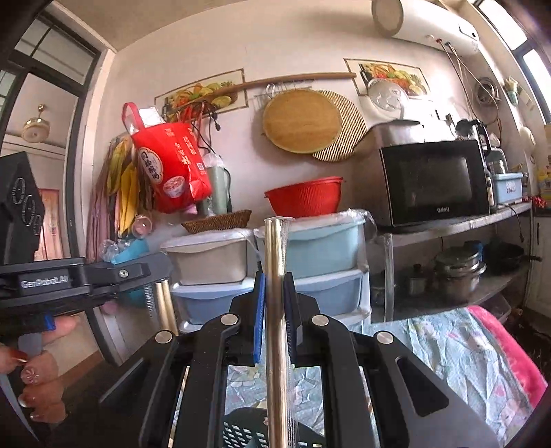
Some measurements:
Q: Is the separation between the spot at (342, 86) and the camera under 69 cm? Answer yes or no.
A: no
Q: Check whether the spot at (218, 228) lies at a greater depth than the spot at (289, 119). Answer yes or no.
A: no
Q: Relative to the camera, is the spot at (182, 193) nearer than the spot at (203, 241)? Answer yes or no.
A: no
